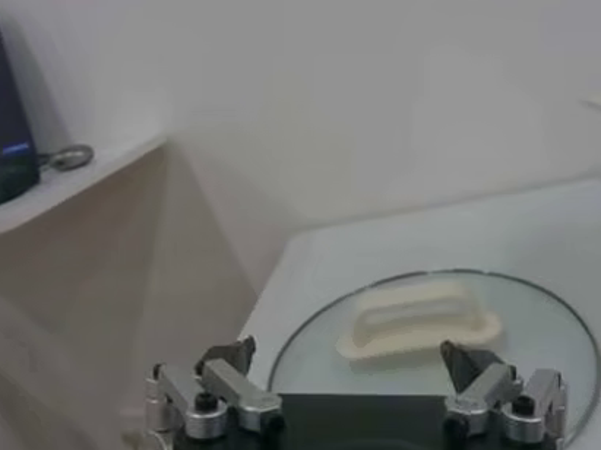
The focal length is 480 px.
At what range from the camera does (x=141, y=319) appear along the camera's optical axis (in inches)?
37.24

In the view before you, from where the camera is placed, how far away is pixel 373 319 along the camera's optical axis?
1.307 feet

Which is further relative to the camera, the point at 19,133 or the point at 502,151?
the point at 19,133

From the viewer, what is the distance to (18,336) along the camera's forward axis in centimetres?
104.5

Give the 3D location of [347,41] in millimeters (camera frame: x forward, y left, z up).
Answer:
(666, -66, 254)

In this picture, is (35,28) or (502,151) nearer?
(502,151)

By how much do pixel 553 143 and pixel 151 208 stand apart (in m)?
0.644

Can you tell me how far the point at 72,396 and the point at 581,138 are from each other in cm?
110.8

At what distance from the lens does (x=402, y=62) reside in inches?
25.88

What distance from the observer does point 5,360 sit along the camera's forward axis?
3.558ft

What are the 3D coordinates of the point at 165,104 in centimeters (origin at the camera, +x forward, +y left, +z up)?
(76.7, 20.8, 18.7)

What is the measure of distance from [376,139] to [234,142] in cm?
22.2

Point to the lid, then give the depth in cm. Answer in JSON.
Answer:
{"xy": [432, 326], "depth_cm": 39.7}

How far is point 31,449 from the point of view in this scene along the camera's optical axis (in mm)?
1188

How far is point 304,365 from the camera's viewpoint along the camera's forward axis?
46.1cm

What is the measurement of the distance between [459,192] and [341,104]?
217mm

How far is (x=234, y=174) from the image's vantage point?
2.572 ft

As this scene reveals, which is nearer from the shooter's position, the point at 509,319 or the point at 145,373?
the point at 509,319
